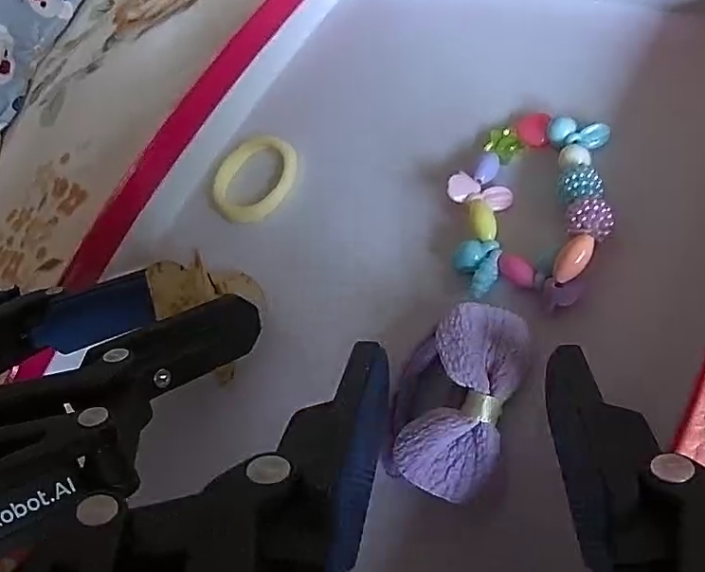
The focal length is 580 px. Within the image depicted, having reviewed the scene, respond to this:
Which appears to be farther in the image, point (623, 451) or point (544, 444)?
point (544, 444)

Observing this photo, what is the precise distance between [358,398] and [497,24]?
162 mm

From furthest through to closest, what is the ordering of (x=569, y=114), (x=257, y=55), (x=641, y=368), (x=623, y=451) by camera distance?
(x=257, y=55) → (x=569, y=114) → (x=641, y=368) → (x=623, y=451)

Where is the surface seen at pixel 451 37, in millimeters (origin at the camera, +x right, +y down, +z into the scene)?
(37, -96, 209)

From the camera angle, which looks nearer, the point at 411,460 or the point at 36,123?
the point at 411,460

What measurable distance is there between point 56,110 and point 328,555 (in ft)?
1.61

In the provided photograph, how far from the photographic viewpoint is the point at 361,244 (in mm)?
187

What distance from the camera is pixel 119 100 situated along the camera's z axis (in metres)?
0.37

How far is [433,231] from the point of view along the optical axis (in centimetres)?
17.5

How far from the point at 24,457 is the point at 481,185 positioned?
0.14m

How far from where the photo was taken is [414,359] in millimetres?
153

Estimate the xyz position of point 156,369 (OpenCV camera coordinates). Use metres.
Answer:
(-0.050, 0.022, 0.143)

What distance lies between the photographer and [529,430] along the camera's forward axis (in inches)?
5.31

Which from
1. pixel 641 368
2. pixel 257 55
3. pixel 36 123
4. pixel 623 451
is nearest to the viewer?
pixel 623 451

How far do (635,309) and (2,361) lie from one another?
0.618 feet

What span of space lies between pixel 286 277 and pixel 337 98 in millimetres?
79

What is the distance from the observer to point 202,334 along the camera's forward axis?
0.15m

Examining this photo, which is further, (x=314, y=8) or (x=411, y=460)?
(x=314, y=8)

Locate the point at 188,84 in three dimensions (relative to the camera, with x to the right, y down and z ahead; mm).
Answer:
(-99, -113, 316)

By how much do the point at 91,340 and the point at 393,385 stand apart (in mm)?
103

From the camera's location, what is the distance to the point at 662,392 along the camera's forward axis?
12.0 cm

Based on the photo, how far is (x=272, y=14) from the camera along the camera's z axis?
24.0 centimetres

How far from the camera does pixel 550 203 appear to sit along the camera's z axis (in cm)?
15.7
